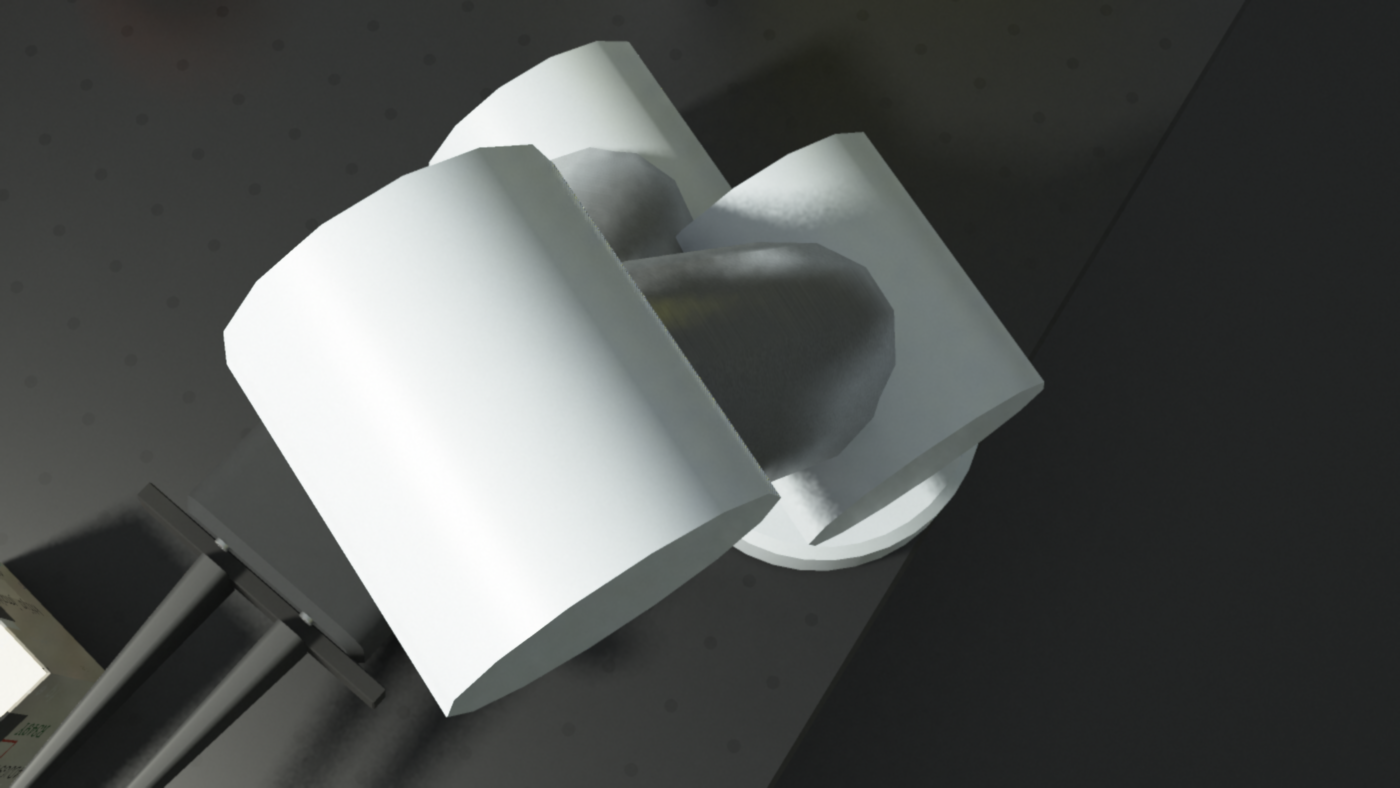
Question: Please report the distance between the lens and point (140, 677). Use cm. Tell me briefly.
Answer: Roughly 54.7 cm.

Question: Please tell me the depth of point (233, 601) as seen from the camera. Use cm. Tell me briefly.
Answer: Close to 64.5 cm.

Question: Compared to point (238, 536), how much farther from the lens is point (60, 427)? Use cm. Tell me briefly.
Answer: by 11.7 cm

Question: hey which is further back, point (196, 373) or point (339, 466)
Tell me briefly.
Answer: It's point (196, 373).

Question: Where along the depth axis is point (922, 270), counting from the camera? Use cm. Tell me briefly.
Answer: Approximately 52.3 cm.

Question: What is the direct line distance between point (922, 270) and point (233, 601)? Use cm. Tell me briefly.
Answer: ~28.3 cm

Question: How far from point (238, 536) is point (60, 427)? Use cm. Tell me briefly.
Answer: About 15.4 cm apart.

